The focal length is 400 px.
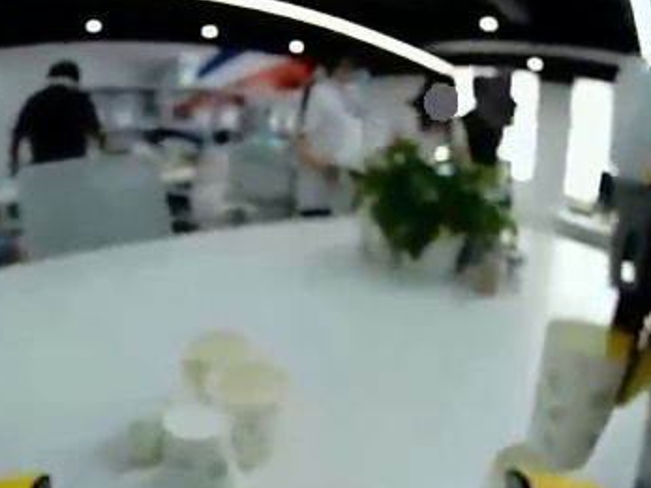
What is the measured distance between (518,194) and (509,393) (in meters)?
5.316

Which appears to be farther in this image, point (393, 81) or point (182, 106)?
point (393, 81)

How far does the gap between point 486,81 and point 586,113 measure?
3.241 m

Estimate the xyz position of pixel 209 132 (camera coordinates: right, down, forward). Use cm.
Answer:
(-152.4, -155.9, 516.2)

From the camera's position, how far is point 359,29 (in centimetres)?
436.9

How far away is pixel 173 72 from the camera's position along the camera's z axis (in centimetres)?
471.4

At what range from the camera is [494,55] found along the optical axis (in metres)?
4.996

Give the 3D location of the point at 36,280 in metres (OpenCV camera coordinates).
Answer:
(-0.630, 0.059, 0.713)

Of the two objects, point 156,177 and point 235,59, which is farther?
point 235,59

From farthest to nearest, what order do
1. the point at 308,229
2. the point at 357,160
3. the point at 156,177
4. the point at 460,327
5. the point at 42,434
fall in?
the point at 357,160 → the point at 308,229 → the point at 156,177 → the point at 460,327 → the point at 42,434

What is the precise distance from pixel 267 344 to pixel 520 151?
5.368 m

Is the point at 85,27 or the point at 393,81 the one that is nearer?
the point at 85,27

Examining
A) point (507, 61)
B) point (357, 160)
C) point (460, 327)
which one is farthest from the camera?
point (507, 61)

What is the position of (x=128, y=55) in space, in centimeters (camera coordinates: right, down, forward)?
(-235.4, -251.1, 424.9)

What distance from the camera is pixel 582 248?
5.399ft

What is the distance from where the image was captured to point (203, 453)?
0.833ft

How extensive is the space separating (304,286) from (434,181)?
353 millimetres

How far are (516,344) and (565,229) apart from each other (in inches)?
111.26

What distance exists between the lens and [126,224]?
1.057 m

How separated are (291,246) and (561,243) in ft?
4.538

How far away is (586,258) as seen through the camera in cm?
144.8

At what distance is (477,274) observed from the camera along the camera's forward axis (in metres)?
0.877

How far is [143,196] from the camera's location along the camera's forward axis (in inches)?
43.11
